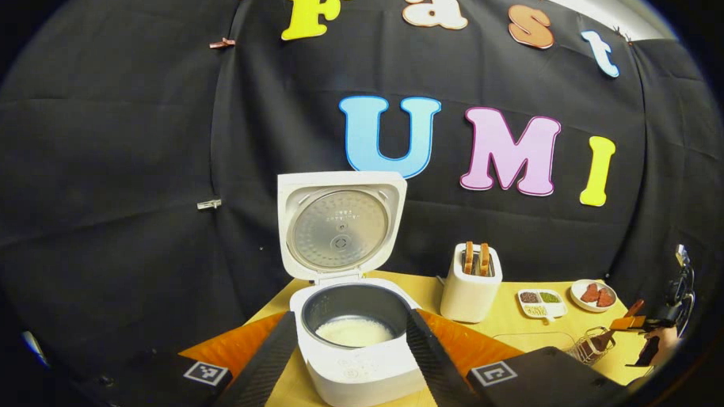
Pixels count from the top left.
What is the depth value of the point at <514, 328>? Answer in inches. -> 19.6 inches
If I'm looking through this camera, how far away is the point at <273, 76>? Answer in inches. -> 31.5 inches
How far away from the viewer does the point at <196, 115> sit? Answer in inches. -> 29.4 inches
